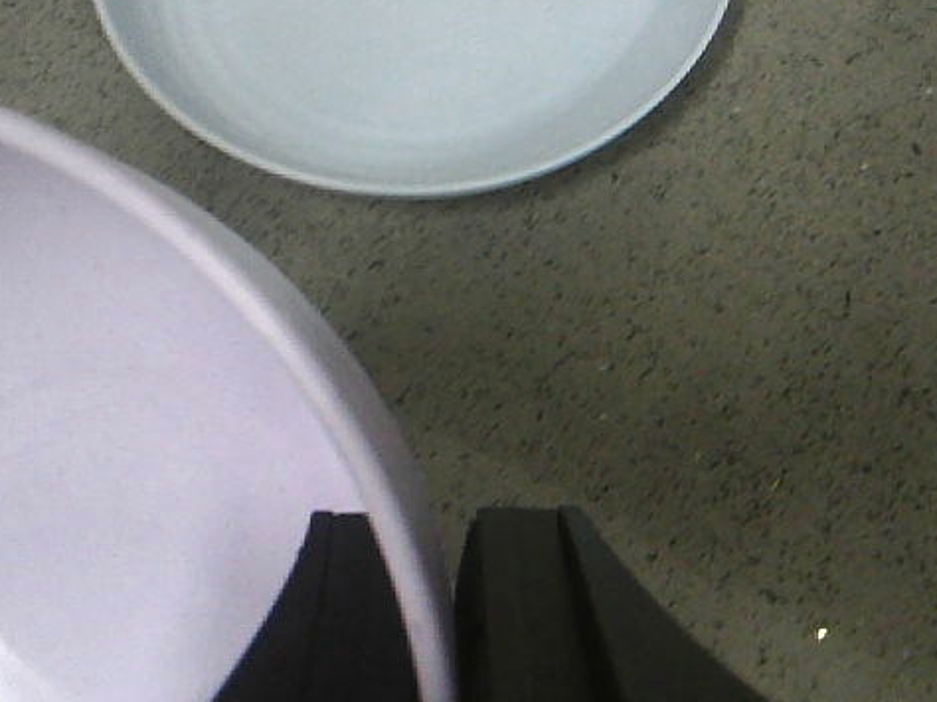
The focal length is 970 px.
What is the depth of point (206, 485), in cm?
15.0
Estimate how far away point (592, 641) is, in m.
0.085
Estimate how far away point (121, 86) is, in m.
0.351
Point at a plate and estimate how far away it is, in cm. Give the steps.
Position in the image: (362, 36)
Opposite edges: (109, 37), (710, 37)
Span in pixels = 710 - 109 = 601 px
Actual span ≈ 19.4 cm
Distance = focal length · actual span / span in pixels = 970 · 19.4 / 601 = 31.3 cm
